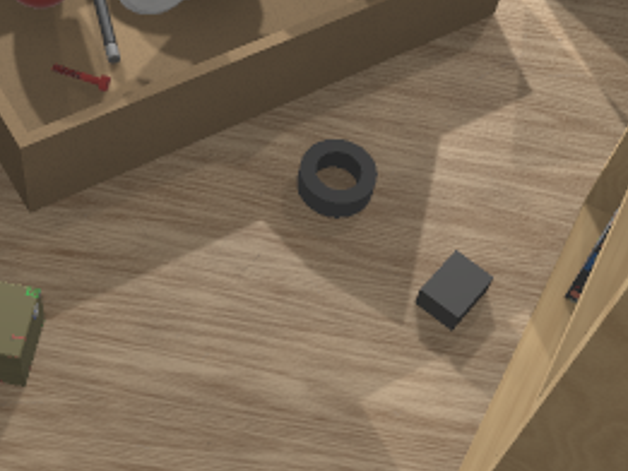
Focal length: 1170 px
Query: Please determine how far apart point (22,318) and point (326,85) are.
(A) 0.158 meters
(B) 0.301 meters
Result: (B)
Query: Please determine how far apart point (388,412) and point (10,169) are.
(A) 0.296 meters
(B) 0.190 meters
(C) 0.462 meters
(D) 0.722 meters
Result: (A)
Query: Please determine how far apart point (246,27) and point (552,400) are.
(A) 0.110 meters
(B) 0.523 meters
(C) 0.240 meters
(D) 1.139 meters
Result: (B)
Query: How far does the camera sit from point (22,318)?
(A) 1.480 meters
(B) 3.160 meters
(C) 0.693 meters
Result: (C)
